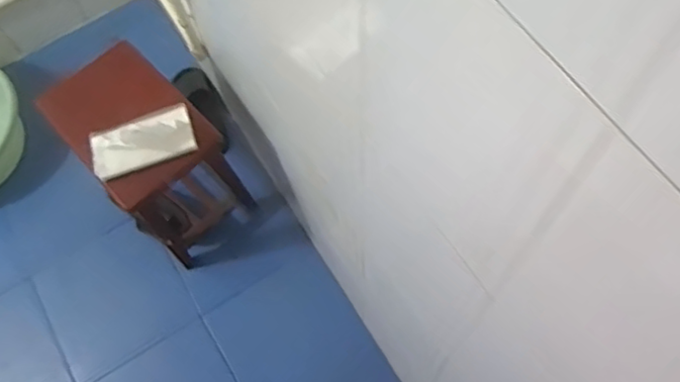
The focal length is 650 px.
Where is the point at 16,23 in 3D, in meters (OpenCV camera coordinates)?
(-0.845, -0.438, 1.647)

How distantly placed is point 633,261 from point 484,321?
0.278 metres

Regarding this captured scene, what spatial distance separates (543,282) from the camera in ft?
3.795

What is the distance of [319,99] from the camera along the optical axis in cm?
126.5

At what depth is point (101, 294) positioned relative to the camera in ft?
4.937

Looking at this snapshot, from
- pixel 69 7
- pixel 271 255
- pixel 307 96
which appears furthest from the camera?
pixel 69 7

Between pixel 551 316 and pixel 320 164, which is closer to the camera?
pixel 551 316

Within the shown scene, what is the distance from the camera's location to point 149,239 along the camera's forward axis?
1.502m

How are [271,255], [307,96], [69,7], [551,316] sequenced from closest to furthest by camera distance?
1. [551,316]
2. [307,96]
3. [271,255]
4. [69,7]

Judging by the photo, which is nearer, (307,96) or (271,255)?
(307,96)

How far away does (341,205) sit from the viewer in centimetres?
130.0

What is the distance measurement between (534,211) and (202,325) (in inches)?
29.77

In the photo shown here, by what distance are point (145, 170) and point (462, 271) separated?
2.015ft

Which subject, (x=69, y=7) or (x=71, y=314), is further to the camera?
(x=69, y=7)

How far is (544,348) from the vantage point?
3.735 ft

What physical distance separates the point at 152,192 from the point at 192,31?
38.5cm

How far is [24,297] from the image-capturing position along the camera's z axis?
1.520 metres

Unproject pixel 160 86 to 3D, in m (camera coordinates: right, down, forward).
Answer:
(-0.354, -0.207, 1.259)

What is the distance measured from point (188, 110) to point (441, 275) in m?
0.571

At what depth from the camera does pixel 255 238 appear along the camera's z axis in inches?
59.81

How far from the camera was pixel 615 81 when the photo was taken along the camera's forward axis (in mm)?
266

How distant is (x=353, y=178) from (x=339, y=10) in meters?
0.326

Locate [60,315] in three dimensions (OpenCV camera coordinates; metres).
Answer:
(-0.656, 0.291, 1.507)
